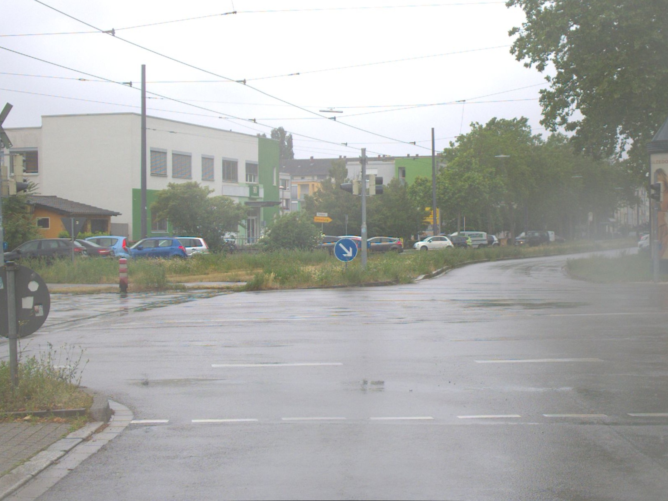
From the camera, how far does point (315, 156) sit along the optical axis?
35936 mm

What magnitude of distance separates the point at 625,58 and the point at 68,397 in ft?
133

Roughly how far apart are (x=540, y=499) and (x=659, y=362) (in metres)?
8.31

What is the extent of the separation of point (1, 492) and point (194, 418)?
316 cm

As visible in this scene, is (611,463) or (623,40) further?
(623,40)

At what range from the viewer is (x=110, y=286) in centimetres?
3569

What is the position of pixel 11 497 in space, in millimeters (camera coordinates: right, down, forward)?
(-1843, 1404, 8179)

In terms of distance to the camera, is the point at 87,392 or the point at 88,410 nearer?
the point at 88,410

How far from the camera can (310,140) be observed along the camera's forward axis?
36.0 meters

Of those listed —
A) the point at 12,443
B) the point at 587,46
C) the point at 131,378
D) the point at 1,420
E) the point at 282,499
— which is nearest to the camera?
the point at 282,499

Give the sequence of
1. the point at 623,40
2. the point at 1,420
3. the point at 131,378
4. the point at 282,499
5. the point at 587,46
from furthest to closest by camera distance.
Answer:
1. the point at 587,46
2. the point at 623,40
3. the point at 131,378
4. the point at 1,420
5. the point at 282,499

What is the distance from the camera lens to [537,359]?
16.1 metres

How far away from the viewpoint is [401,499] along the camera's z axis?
26.2 feet

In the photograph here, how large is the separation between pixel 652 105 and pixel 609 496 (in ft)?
160

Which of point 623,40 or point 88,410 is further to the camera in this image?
point 623,40

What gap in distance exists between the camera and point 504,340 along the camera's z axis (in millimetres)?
18592

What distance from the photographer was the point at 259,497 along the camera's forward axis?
809 cm

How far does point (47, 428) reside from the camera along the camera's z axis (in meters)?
10.6

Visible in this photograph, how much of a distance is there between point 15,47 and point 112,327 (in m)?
11.9

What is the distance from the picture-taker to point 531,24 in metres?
54.9

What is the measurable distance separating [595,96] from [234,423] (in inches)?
1908

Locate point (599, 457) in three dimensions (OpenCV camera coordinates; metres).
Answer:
(1.75, 1.36, 9.46)

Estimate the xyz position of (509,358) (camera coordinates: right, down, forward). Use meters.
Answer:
(1.97, 1.21, 16.07)
